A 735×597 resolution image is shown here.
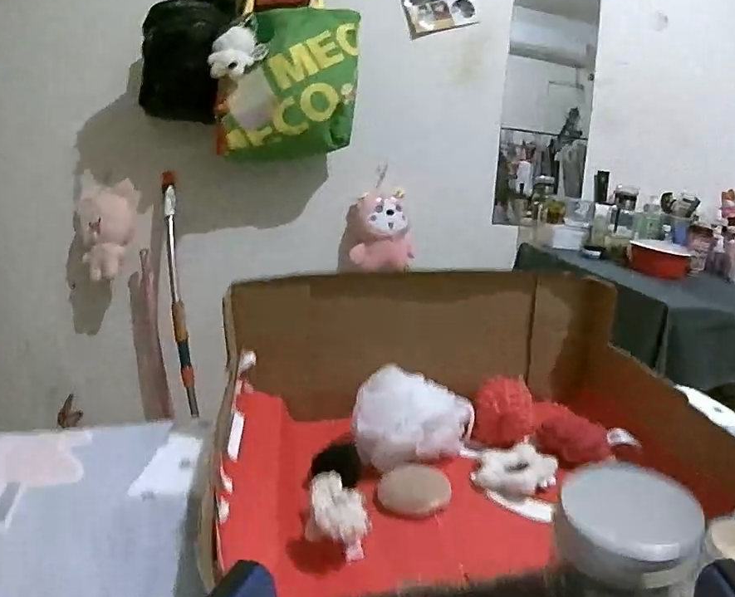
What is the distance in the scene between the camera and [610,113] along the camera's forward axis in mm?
1430

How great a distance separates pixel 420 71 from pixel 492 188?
404 mm

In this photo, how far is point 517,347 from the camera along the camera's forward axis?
48.6 centimetres

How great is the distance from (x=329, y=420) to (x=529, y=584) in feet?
0.908

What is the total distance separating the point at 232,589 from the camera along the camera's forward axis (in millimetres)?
91

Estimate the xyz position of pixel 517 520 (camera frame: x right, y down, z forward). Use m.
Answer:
(0.102, 0.152, 0.316)

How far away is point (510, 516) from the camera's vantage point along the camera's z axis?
32.1cm

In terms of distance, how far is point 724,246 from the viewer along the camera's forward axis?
4.259ft

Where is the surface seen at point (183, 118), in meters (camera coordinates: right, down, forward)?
(-0.477, -0.468, 1.181)

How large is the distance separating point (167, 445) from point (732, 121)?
2010 millimetres

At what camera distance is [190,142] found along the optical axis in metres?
1.278

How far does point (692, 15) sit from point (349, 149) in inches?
51.25

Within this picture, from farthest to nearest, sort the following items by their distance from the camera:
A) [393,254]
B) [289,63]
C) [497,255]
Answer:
1. [497,255]
2. [393,254]
3. [289,63]

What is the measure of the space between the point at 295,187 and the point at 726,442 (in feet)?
4.038

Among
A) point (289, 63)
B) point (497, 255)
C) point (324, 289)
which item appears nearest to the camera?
point (324, 289)

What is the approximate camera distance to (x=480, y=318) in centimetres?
47.6

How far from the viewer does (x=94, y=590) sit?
10.14 inches

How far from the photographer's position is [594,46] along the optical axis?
136.4 centimetres

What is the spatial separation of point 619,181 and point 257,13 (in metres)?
1.191

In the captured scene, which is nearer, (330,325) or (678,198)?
(330,325)

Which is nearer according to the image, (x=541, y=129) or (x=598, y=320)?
(x=598, y=320)

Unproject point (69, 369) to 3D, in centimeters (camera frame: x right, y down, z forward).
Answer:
(-91.8, 15.2, 135.8)

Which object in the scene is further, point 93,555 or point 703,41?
point 703,41
